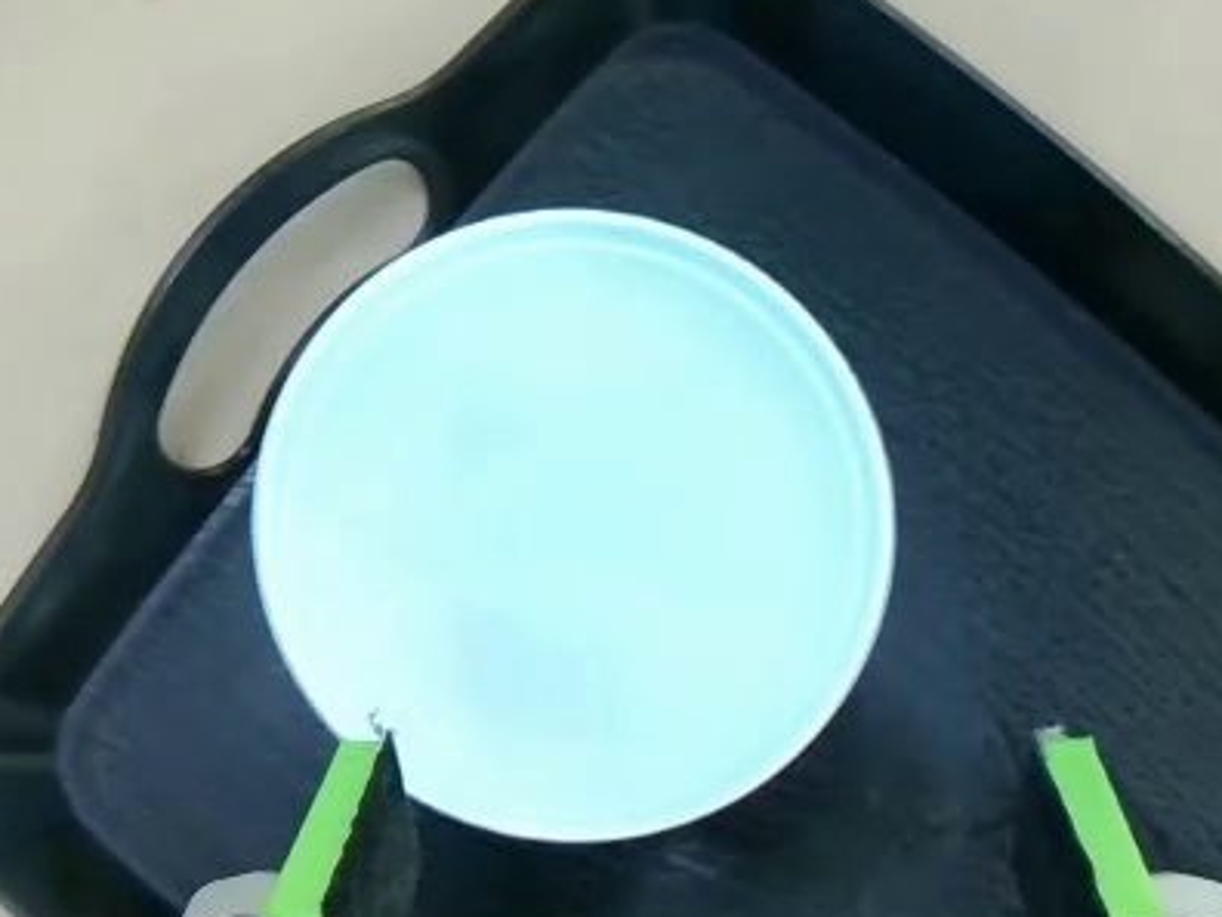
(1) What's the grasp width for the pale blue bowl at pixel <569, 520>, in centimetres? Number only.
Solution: 11.3
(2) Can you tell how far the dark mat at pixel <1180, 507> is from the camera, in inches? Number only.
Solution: 10.6
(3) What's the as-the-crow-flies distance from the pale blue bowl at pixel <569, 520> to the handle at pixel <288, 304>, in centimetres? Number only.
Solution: 10.3
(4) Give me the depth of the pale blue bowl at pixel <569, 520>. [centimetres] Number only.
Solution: 19.1
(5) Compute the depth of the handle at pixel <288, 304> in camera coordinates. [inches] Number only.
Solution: 9.8
